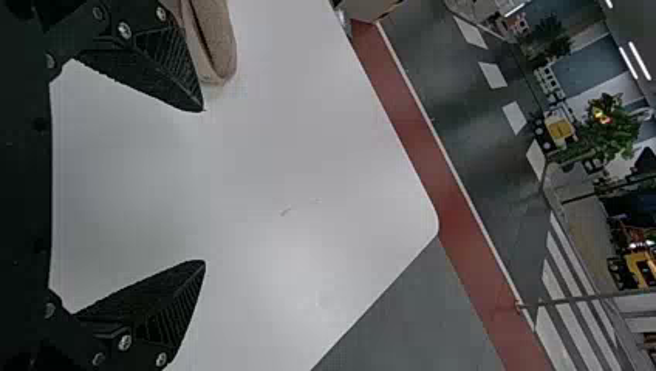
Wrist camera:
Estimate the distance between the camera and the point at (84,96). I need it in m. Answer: It's roughly 0.26 m from the lens.
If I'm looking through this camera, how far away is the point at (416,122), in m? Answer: About 2.89 m.
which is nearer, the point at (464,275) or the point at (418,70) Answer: The point at (464,275) is closer.
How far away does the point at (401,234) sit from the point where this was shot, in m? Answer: The depth is 0.49 m.
